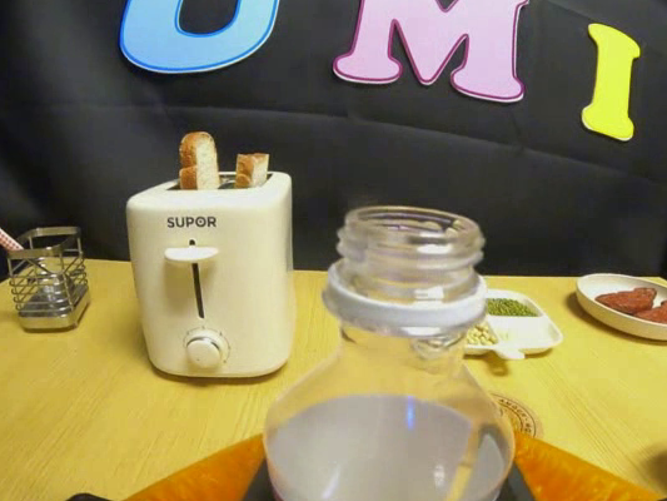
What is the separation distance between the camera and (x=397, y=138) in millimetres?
633

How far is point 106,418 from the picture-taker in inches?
9.35

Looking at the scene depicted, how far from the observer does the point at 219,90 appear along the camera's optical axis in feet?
1.89

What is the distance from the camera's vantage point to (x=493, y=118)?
0.65m

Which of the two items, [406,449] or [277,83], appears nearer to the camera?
[406,449]

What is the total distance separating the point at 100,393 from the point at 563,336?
458 mm

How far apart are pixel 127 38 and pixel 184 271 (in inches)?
21.31

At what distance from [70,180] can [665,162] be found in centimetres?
124.5

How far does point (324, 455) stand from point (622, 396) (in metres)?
0.32

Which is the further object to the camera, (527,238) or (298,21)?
(527,238)

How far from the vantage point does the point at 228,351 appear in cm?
29.7

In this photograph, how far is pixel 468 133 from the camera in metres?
0.65

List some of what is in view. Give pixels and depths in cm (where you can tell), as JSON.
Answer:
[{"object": "wire holder", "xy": [49, 277]}, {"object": "white toaster", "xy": [210, 278], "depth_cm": 27.8}, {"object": "wooden table", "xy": [0, 411]}, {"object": "small white dish", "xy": [517, 323], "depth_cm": 40.3}, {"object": "round coaster", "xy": [523, 415], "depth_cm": 25.8}]

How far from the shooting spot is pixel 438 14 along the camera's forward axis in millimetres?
582

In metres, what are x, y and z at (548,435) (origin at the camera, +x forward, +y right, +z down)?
(0.234, 0.148, 0.152)

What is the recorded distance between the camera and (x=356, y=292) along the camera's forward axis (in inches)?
3.37

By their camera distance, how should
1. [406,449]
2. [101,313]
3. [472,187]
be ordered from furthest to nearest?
[472,187] > [101,313] > [406,449]

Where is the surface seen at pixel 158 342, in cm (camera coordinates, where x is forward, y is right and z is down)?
(29.4, -13.9, 8.0)
